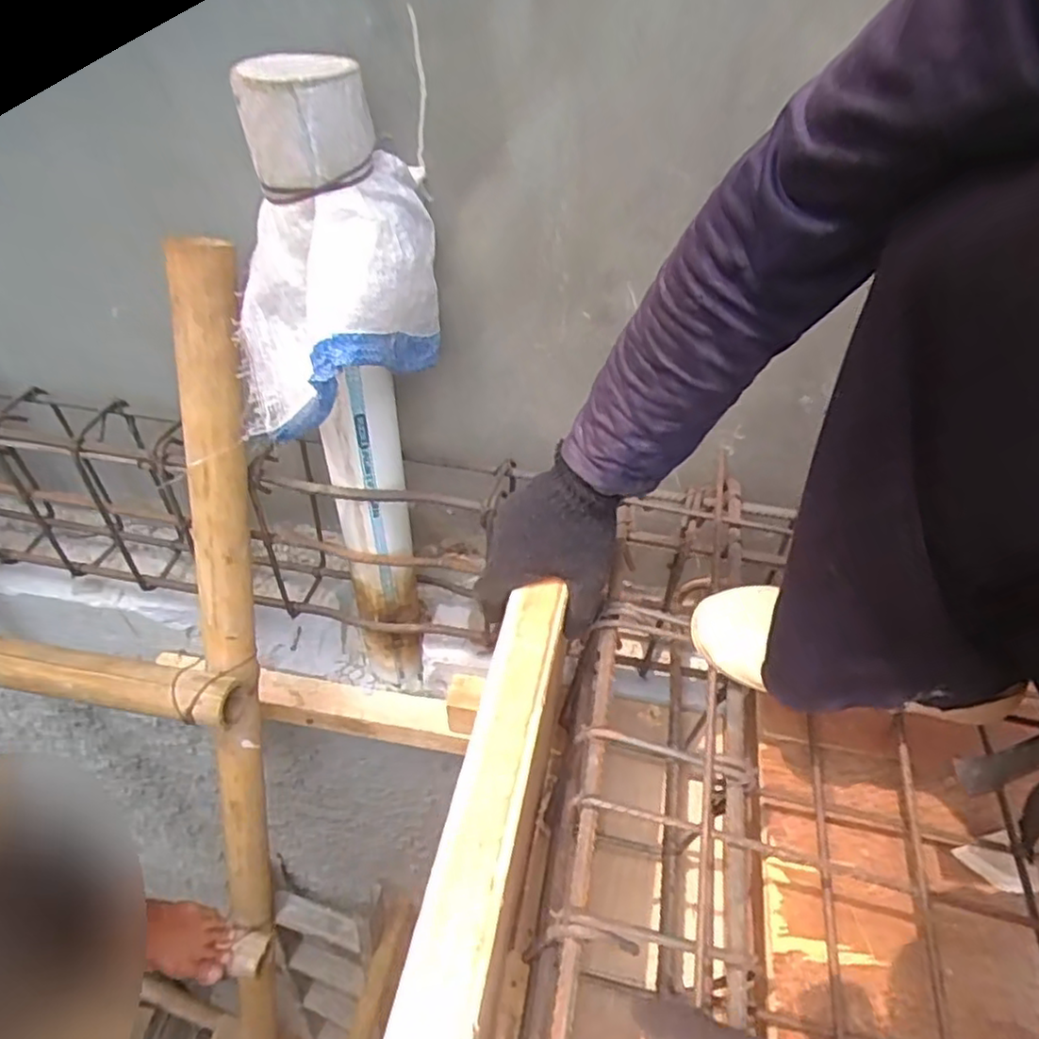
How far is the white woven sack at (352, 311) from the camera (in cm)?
54.3
